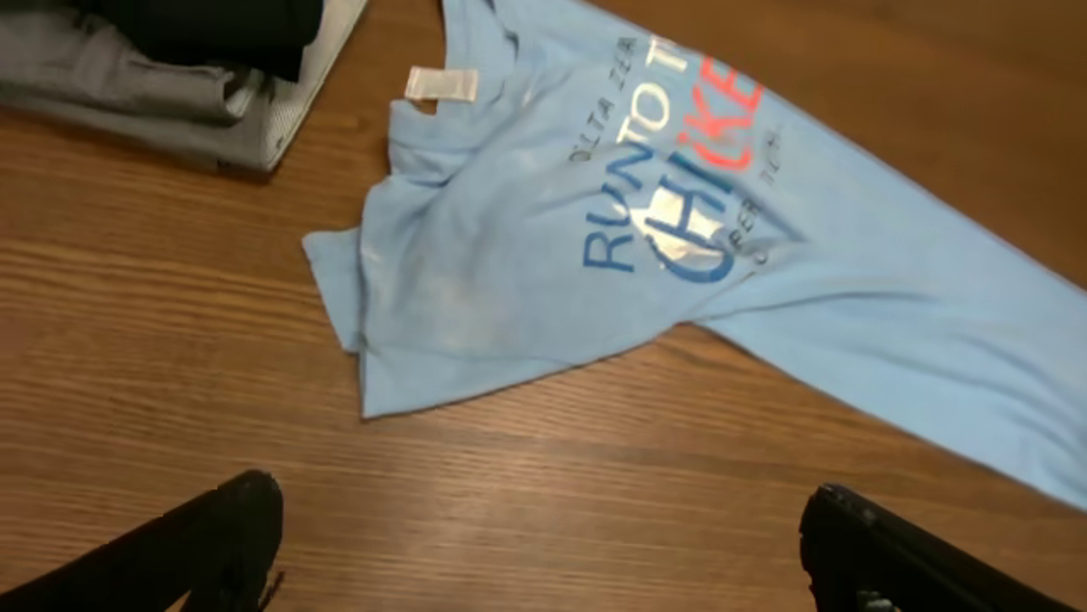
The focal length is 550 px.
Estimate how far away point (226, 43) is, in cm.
28.2
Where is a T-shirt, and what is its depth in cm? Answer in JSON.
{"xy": [613, 203], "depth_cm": 36.3}
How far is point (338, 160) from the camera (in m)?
0.344
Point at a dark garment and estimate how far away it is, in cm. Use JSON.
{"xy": [250, 33], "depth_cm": 28.1}
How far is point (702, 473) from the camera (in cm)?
33.0
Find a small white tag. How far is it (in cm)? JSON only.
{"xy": [432, 84], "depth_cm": 38.0}
